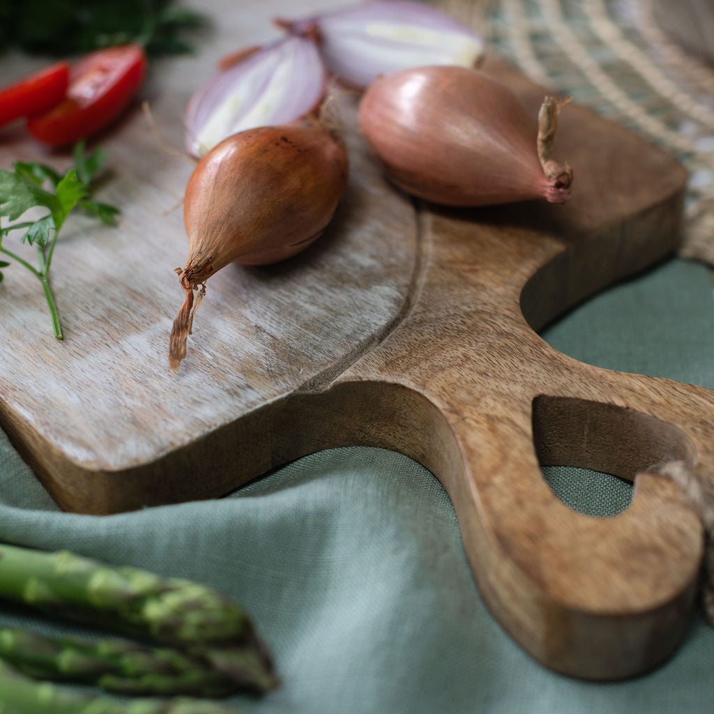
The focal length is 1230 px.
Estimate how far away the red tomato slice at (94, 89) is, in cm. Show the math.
Opposite edges: (132, 44), (50, 146)
Physical span ≈ 3.8 cm
Apparent span = sqrt((132 - 50)^2 + (146 - 44)^2) = 131 px
Depth = focal length * physical span / apparent span = 1230 * 3.8 / 131 = 35.7 cm
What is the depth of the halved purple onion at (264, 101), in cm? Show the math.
Opposite edges: (185, 121), (324, 66)
Physical span ≈ 4.1 cm
Apparent span = sqrt((324 - 185)^2 + (121 - 66)^2) = 149 px
Depth = focal length * physical span / apparent span = 1230 * 4.1 / 149 = 33.8 cm
